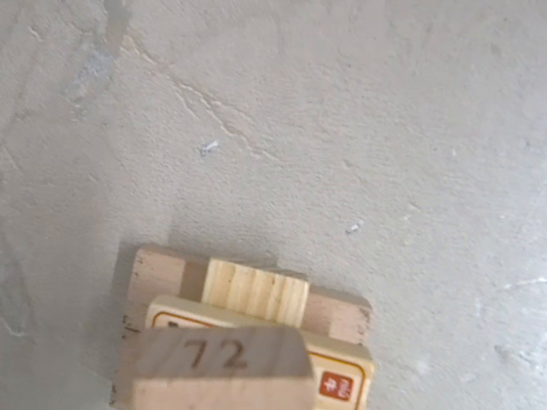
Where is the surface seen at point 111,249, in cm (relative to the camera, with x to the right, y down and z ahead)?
(-5.7, 1.4, 18.8)

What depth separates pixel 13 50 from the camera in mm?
188

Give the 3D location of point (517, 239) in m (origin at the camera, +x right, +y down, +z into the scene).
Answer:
(0.075, 0.010, 0.184)

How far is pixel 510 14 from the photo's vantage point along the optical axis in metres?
0.183

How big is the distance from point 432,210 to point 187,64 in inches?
3.59

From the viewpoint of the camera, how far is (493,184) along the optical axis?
0.604 ft

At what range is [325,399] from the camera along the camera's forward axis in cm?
14.4

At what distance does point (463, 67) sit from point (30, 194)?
0.487 ft

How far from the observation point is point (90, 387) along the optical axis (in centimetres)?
19.0

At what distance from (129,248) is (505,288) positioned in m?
0.123

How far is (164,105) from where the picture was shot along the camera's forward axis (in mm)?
187

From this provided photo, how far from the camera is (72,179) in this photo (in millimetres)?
188

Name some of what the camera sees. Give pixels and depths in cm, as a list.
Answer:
- tower (252,294): 15.9 cm

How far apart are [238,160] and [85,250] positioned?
0.060 meters

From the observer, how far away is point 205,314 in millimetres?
149
